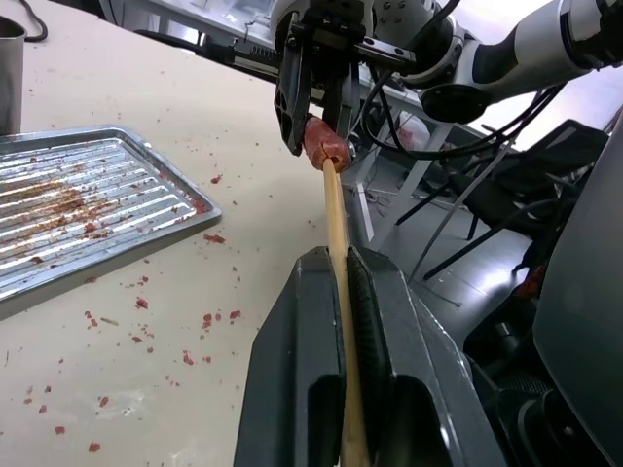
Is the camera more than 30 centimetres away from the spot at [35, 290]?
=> No.
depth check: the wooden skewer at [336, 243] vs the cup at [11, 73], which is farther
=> The cup.
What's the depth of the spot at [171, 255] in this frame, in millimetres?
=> 251 millimetres.
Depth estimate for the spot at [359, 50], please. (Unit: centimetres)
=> 21.5 centimetres.
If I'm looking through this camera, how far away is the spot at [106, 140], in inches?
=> 12.8 inches.
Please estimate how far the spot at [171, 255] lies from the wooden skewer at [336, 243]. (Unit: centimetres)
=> 17.8 centimetres.
